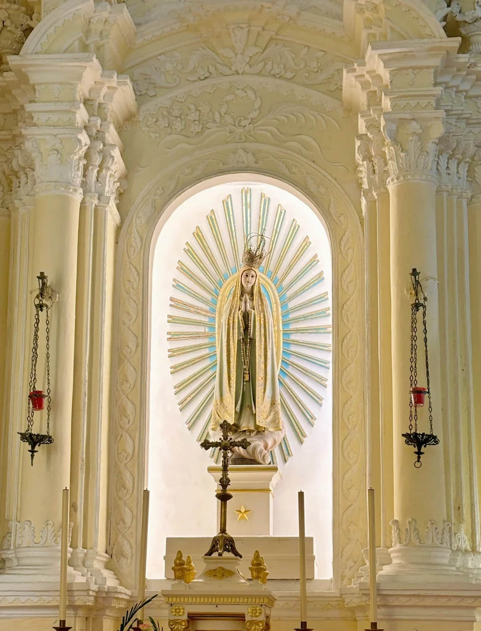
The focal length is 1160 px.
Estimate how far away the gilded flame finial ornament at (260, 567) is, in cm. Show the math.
Endpoints: (258, 550), (258, 582)
True size ≈ 21.1 cm
Size in pixels = 582 − 550 = 32 px
Distance = focal length × true size / size in pixels = 1160 × 21.1 / 32 = 764.9 cm
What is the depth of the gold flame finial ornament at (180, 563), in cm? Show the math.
Endpoints: (181, 550), (175, 580)
True size ≈ 19.5 cm
Size in pixels = √((181 − 175)² + (580 − 550)²) = 31 px
Distance = focal length × true size / size in pixels = 1160 × 19.5 / 31 = 729.7 cm
